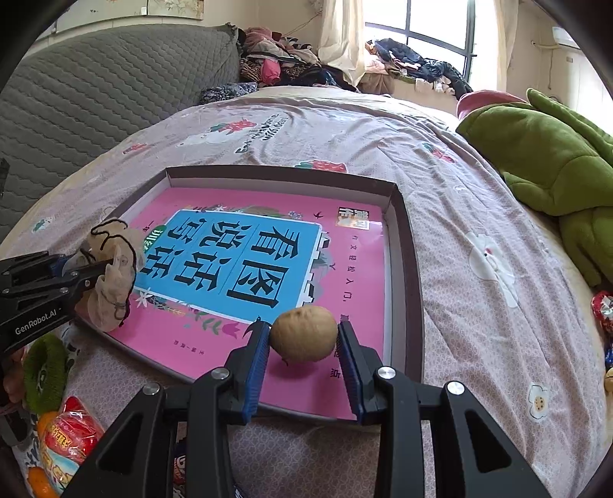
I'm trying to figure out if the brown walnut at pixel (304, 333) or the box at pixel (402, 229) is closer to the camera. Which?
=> the brown walnut
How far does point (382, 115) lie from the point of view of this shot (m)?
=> ~0.555 m
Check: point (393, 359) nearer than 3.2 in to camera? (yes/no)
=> no
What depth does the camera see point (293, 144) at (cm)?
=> ~36.5 cm
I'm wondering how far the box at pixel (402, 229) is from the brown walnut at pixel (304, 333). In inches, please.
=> ~5.3 in
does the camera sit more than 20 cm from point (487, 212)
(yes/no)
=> yes
